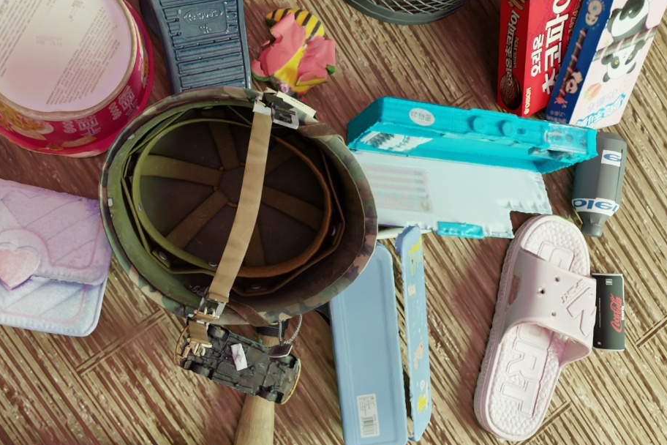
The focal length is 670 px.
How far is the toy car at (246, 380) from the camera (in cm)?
60.4
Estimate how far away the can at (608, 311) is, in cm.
71.8
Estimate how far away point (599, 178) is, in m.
0.694
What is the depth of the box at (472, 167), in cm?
66.1
